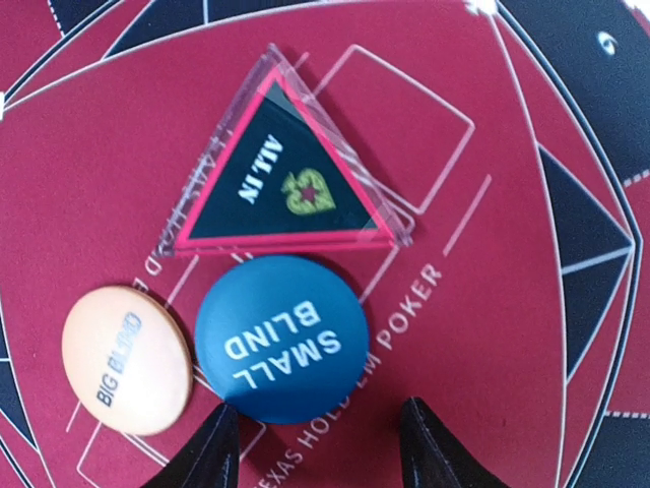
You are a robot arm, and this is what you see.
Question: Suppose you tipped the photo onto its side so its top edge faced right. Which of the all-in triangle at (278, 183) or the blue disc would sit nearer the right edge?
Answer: the all-in triangle

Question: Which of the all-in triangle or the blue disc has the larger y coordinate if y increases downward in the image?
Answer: the blue disc

